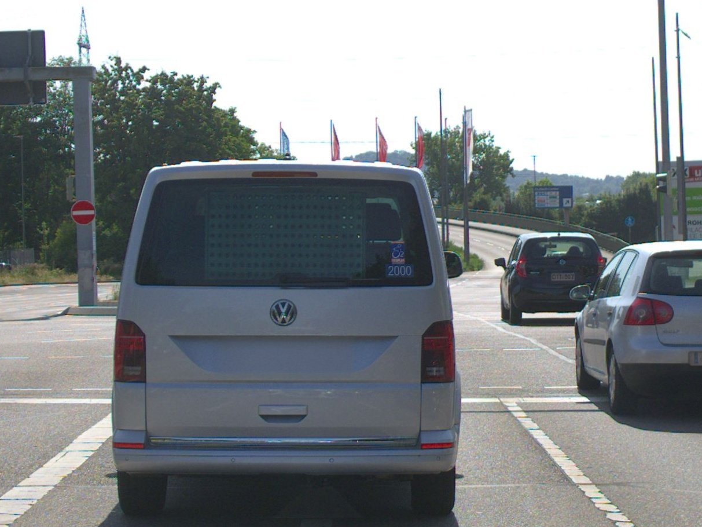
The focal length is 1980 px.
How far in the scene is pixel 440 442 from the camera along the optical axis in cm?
981

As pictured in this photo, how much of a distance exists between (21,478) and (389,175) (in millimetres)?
4010

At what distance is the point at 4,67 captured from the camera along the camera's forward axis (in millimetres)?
48060

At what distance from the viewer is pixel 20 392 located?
19.0 meters

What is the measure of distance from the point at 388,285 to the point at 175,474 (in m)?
1.39

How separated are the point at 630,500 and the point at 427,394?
7.31 feet

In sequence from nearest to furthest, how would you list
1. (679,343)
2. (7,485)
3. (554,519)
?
(554,519)
(7,485)
(679,343)

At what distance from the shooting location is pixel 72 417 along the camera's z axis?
1663 cm

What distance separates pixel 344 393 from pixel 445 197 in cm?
117

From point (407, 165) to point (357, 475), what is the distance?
65.8 inches

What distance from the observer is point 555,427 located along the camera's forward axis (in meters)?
15.8

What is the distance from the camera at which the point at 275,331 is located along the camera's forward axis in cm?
969

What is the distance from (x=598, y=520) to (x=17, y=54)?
39.6 metres

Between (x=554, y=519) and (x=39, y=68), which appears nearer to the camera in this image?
(x=554, y=519)

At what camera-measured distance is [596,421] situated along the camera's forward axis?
1620 cm

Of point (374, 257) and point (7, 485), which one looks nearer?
point (374, 257)

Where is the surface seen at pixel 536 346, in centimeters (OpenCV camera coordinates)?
(242, 107, 2579)

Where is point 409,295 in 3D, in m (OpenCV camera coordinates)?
(0.29, 0.15, 9.81)

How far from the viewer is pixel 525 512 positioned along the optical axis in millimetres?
11103

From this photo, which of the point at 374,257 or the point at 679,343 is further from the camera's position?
the point at 679,343

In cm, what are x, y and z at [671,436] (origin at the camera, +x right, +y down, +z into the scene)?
(245, 132, 1517)

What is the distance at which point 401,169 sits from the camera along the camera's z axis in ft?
32.4

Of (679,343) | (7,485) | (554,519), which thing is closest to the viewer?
(554,519)
